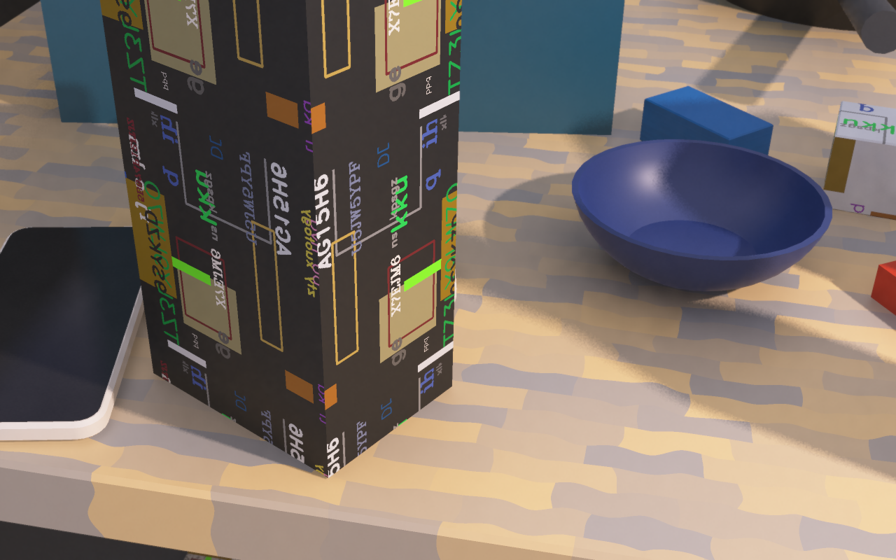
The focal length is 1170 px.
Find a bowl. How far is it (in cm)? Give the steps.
Pixel: (700, 212)
Edges: (579, 215), (831, 215)
Apparent span = 831 - 579 = 252 px
True span ≈ 10.7 cm
Depth = focal length × true span / apparent span = 1170 × 10.7 / 252 = 49.7 cm
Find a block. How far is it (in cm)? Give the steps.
Pixel: (702, 120)
Edges: (643, 111), (773, 125)
Apparent span = √((773 - 643)² + (125 - 111)²) = 131 px
True span ≈ 6.8 cm
Depth = focal length × true span / apparent span = 1170 × 6.8 / 131 = 60.7 cm
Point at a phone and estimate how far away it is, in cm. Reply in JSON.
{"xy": [65, 329], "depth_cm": 45.7}
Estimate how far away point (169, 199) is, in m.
0.390
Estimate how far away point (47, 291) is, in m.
0.479
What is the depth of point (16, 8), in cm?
77.7
